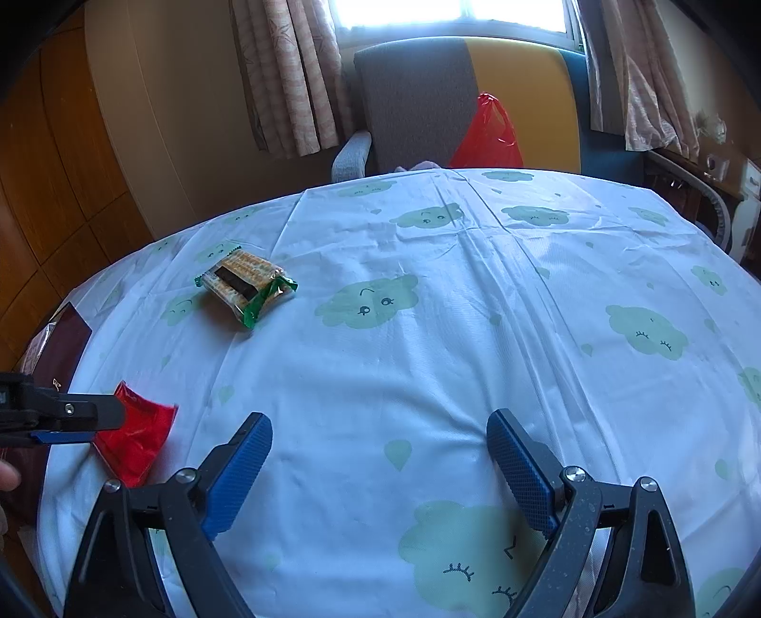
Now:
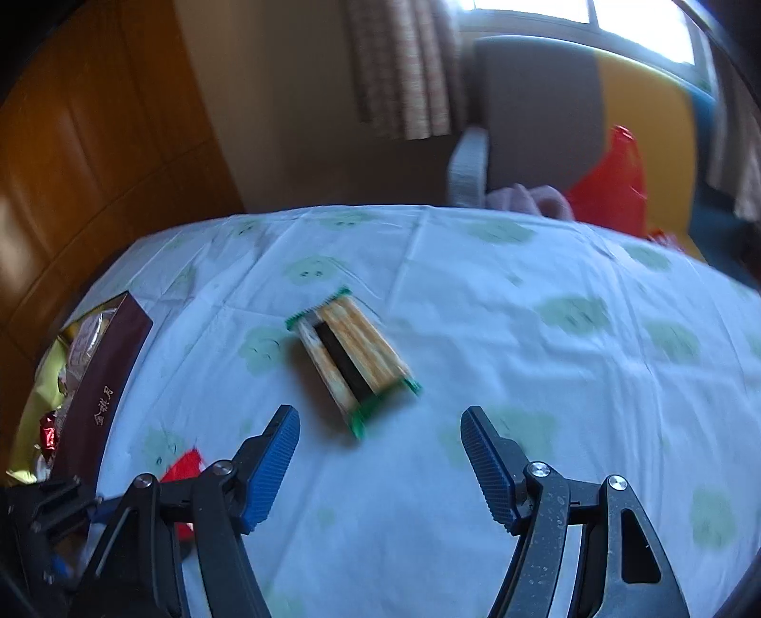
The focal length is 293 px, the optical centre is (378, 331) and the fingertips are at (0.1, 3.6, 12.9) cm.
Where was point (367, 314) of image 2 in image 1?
[254, 254]
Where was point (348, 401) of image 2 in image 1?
[238, 301]
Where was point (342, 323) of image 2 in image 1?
[235, 262]
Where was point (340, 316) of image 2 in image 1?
[234, 260]
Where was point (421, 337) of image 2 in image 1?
[297, 259]
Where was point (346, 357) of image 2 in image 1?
[236, 278]
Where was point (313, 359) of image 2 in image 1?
[213, 289]
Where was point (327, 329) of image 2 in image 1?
[224, 269]
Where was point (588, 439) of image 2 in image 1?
[454, 283]
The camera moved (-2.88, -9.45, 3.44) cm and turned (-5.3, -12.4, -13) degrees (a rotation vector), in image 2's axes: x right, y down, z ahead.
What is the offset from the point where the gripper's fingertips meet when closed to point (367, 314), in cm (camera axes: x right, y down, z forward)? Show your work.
In image 1: (254, 254)
Lens distortion: too large to triangulate
Depth by eye: about 22.5 cm
Right of the camera = (x - centre x) * depth / focal length = (367 - 378) * 22.5 / 293 = -0.8 cm
Down from the camera = (y - centre y) * depth / focal length = (314 - 331) * 22.5 / 293 = -1.3 cm
From the fingertips = (right, down, depth) - fingertips = (-0.8, -1.3, 22.5) - (0.1, 3.6, 12.9) = (-0.9, -4.9, 9.6) cm
Is that point where the fingertips would close? no
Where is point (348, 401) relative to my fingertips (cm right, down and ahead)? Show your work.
In image 1: (238, 301)
Lens distortion: small
With the camera's turn undone = (238, 301) rotated by (5.3, 12.4, 13) degrees = (320, 254)
Disparity in y = 254 - 401 = -147 px
Pixels from centre = 254 - 331 = -77 px
Depth = (focal length * move down - pixels from centre * move ahead) / disparity = (293 * (-9.45) - (-77) * 3.44) / (-147) = (-2768.85 - (-264.88)) / (-147) = -2503.97 / (-147) = 17.0 cm
Right of the camera = (x - centre x) * depth / focal length = (348 - 378) * 17.0 / 293 = -1.7 cm
Down from the camera = (y - centre y) * depth / focal length = (401 - 331) * 17.0 / 293 = 4.1 cm
From the fingertips = (right, down, depth) - fingertips = (-1.7, 4.1, 17.0) - (0.1, 3.6, 12.9) = (-1.8, 0.5, 4.1) cm
Is that point where the fingertips would close? no
